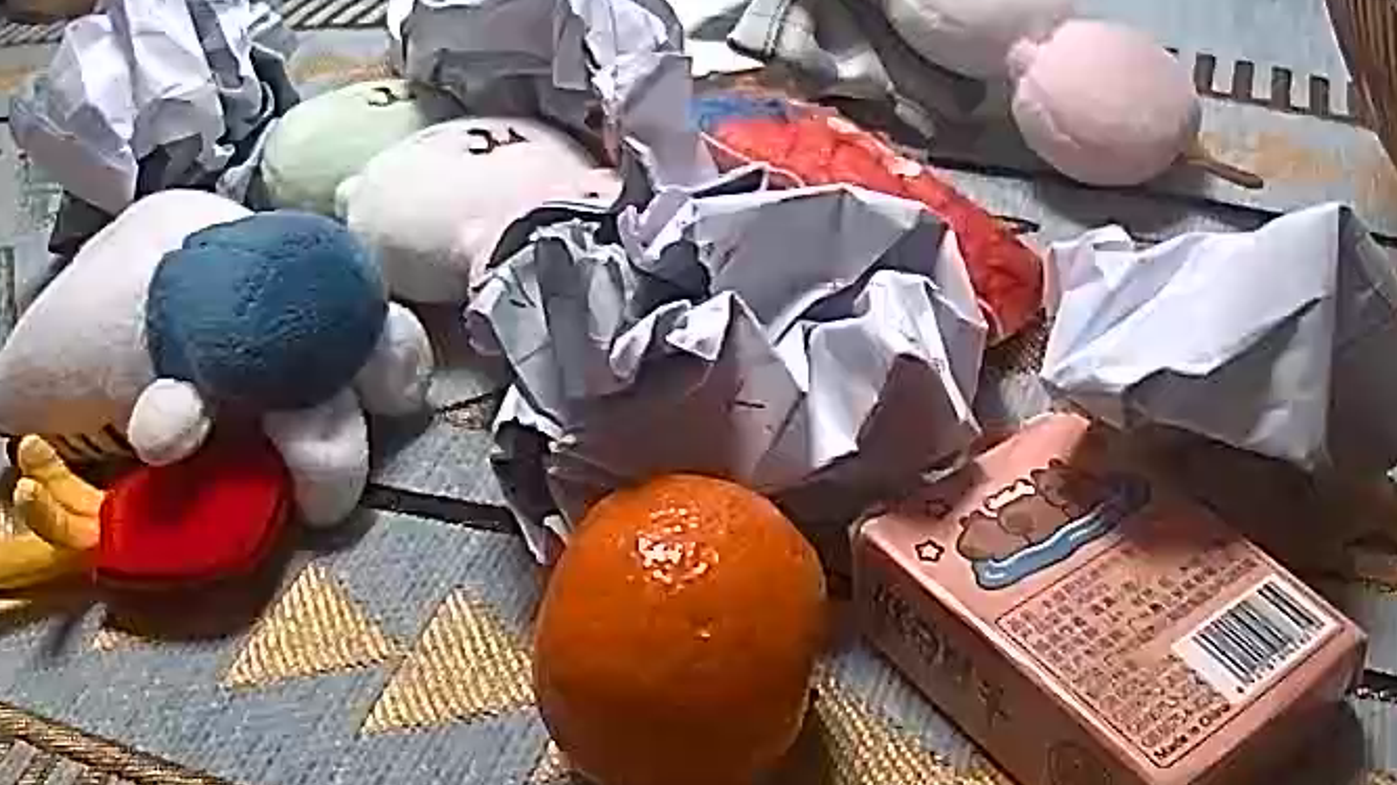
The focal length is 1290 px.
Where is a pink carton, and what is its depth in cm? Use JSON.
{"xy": [1115, 647], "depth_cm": 15.2}
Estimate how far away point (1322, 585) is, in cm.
18.7
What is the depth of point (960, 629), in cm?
15.8
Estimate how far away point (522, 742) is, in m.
0.17
